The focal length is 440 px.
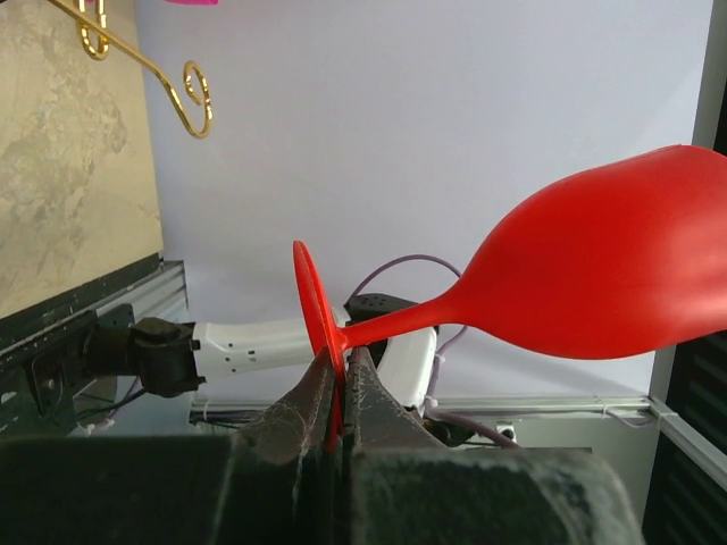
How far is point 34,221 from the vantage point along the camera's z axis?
1.572 feet

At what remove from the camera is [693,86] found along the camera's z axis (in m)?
0.715

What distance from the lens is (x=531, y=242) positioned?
0.137m

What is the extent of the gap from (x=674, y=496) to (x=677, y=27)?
239.1 centimetres

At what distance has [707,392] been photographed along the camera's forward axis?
1.848 meters

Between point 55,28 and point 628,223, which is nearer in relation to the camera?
point 628,223

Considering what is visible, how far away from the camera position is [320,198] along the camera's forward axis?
79.3 centimetres

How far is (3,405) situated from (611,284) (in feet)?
1.794

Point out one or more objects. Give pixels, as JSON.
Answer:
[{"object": "red wine glass", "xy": [602, 273]}]

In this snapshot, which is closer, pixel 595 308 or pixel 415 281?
pixel 595 308

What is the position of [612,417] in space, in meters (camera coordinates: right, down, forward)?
(0.471, 0.272, 0.845)

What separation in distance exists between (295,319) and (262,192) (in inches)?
12.24

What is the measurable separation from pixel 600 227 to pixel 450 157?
667 mm

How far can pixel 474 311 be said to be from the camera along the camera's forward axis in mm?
145

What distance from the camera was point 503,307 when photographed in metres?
0.140

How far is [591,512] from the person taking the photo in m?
0.029

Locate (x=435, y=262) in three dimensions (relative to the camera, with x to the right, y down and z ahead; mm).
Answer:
(122, -25, 814)

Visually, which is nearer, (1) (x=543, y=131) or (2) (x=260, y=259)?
(1) (x=543, y=131)
